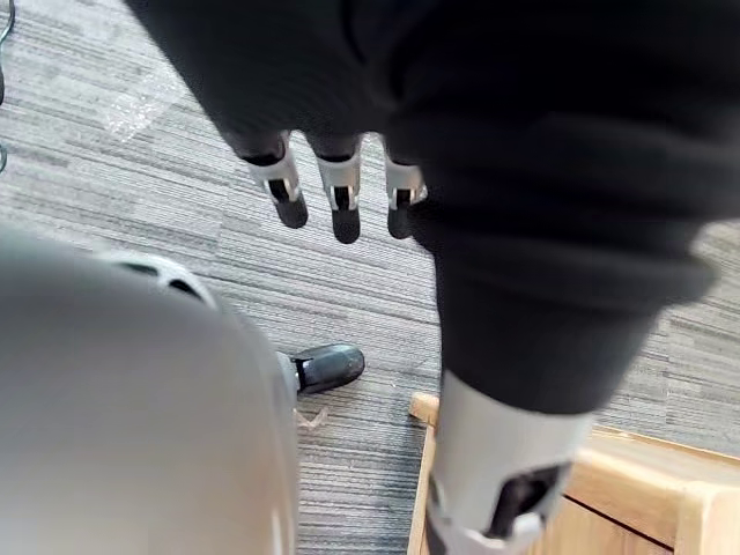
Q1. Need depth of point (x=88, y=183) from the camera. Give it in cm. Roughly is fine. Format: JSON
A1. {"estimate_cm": 51}

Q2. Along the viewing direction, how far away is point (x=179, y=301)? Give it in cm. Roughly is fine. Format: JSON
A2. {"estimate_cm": 12}

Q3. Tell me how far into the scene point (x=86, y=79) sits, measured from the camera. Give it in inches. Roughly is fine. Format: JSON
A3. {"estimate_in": 21}

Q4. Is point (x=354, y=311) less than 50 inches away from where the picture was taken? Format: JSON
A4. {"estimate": true}

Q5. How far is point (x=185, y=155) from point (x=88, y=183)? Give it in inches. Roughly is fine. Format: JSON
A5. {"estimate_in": 5}

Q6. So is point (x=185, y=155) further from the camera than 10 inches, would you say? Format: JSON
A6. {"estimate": true}

